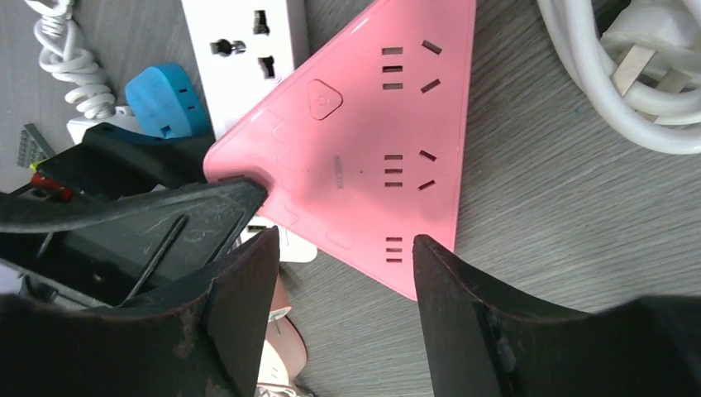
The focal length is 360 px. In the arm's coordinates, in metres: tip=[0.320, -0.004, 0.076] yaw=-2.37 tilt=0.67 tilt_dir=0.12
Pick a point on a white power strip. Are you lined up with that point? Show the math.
White power strip: at (246, 32)
Going straight down, the gripper lands at: (369, 218)
Error right in the image ≈ -0.067 m
Error up in the image ≈ 0.075 m
Image right, in the arm's axes = (cos(yaw), sin(yaw)) = (cos(-2.37), sin(-2.37)) = (-0.717, -0.697)
Image up, in the arm's axes = (-sin(yaw), cos(yaw)) = (0.697, -0.717)
Move = error right · image right + error up · image up = -0.067 · (-0.717, -0.697) + 0.075 · (0.697, -0.717) = (0.100, -0.007) m
Goal = tip + move = (0.320, -0.004) + (0.100, -0.007) = (0.420, -0.011) m
Length of the move = √(0.100² + (-0.007)²) = 0.100 m
Lined up (within 0.02 m)? 0.100 ≥ 0.02, so no
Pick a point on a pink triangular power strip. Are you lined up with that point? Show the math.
Pink triangular power strip: at (349, 141)
Going straight down, the gripper lands at: (369, 218)
Error right in the image ≈ -0.008 m
Error up in the image ≈ 0.036 m
Image right, in the arm's axes = (cos(yaw), sin(yaw)) = (cos(-2.37), sin(-2.37)) = (-0.717, -0.697)
Image up, in the arm's axes = (-sin(yaw), cos(yaw)) = (0.697, -0.717)
Move = error right · image right + error up · image up = -0.008 · (-0.717, -0.697) + 0.036 · (0.697, -0.717) = (0.031, -0.020) m
Goal = tip + move = (0.320, -0.004) + (0.031, -0.020) = (0.351, -0.024) m
Length of the move = √(0.031² + (-0.020)²) = 0.037 m
Lined up (within 0.02 m)? 0.037 ≥ 0.02, so no
